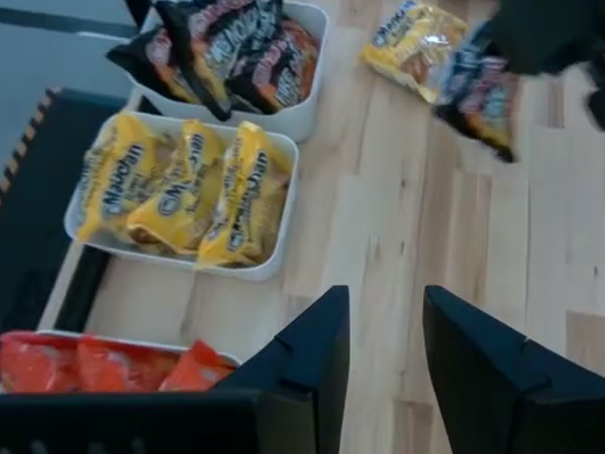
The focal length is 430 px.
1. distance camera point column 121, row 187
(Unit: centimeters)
40.4cm
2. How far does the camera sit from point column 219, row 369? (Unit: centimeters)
35.0cm
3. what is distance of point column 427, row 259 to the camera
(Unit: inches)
18.1in
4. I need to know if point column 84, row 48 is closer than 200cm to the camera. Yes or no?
yes
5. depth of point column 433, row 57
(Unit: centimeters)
51.1cm
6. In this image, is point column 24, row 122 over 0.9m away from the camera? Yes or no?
yes
